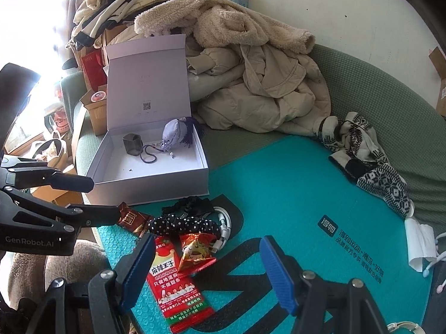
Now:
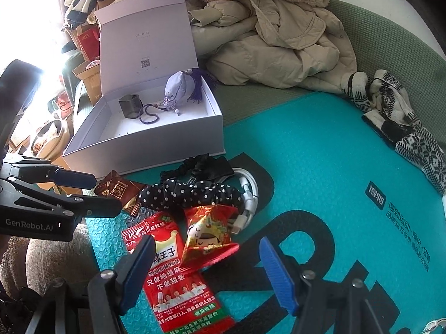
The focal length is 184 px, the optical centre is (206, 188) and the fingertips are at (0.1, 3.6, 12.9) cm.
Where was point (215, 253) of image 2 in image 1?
[201, 264]
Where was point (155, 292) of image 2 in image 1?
[160, 290]
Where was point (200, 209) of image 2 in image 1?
[191, 236]
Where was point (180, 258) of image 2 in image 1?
[177, 267]
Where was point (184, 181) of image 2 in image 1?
[179, 216]
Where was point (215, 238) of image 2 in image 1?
[201, 255]
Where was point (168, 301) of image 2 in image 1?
[169, 295]
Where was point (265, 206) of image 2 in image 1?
[235, 234]
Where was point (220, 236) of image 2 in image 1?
[204, 253]
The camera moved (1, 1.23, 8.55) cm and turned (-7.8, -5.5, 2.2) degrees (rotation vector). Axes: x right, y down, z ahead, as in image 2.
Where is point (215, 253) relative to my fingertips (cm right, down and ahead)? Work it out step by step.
Same point in image 1: (201, 264)
Lens distortion: too large to triangulate
Estimated depth ≈ 13.6 cm
Right of the camera ≈ 0.7 cm
Down from the camera ≈ 5.1 cm
Offset = (right, down, depth) - fingertips = (0.7, 5.1, 13.6) - (0.1, 3.6, 12.9) = (0.6, 1.5, 0.7) cm
Between the fingers? maybe
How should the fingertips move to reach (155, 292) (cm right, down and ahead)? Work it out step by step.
Same point in image 1: (160, 290)
Lens distortion: too large to triangulate
Estimated depth ≈ 13.7 cm
Right of the camera ≈ -4.5 cm
Down from the camera ≈ 9.1 cm
Offset = (right, down, depth) - fingertips = (-4.5, 9.1, 13.7) - (0.1, 3.6, 12.9) = (-4.6, 5.5, 0.8) cm
Between the fingers? no
